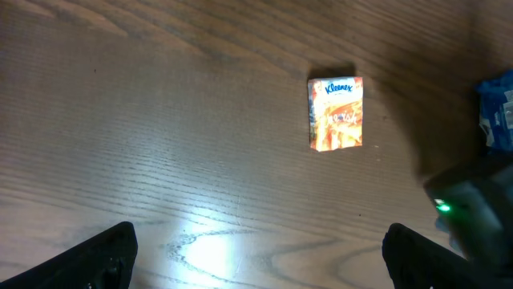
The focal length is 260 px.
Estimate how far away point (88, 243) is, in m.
0.07
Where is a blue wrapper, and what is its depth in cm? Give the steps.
Position in the image: (494, 89)
Opposite edges: (494, 79), (494, 148)
Size in pixels = 148 - 79 = 69 px
Real size: about 8.4 cm
Distance = focal length * real size / size in pixels = 260 * 8.4 / 69 = 31.7 cm
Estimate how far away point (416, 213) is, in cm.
35.5
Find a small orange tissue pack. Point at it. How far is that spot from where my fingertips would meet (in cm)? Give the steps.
Where the fingertips would meet: pixel (255, 237), depth: about 9.5 cm
Small orange tissue pack: pixel (335, 93), depth: about 26.1 cm
Ahead = object depth - fingertip depth = 26.1 - 9.5 = 16.6 cm
Right of the fingertips: about 7.8 cm
Down from the fingertips: about -8.5 cm
Distance = sqrt(ahead^2 + right^2 + down^2) = sqrt(16.6^2 + 7.8^2 + (-8.5)^2) = 20.2 cm
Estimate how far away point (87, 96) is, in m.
0.24
